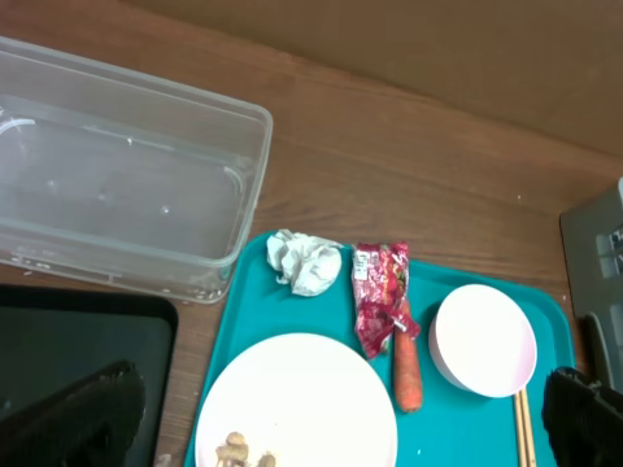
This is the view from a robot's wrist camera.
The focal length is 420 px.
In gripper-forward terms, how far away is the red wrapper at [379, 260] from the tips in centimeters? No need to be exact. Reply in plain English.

35 centimeters ahead.

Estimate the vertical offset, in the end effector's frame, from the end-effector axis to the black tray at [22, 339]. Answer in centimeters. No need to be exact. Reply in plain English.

The gripper's vertical error to the black tray at [22, 339], expressed in its own frame, is 18 centimeters down.

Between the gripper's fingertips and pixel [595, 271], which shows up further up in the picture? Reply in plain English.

Pixel [595, 271] is further up in the picture.

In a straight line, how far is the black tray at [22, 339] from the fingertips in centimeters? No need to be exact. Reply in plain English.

That's about 42 centimeters.

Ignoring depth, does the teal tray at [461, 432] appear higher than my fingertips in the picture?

No.

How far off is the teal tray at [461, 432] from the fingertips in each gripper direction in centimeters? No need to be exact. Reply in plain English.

I'd say 12 centimeters right, 31 centimeters down and 24 centimeters forward.

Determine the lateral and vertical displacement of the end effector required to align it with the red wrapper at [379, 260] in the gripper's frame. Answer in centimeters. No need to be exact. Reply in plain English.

The in-plane displacement from the gripper axis to the red wrapper at [379, 260] amounts to 4 centimeters right and 16 centimeters down.

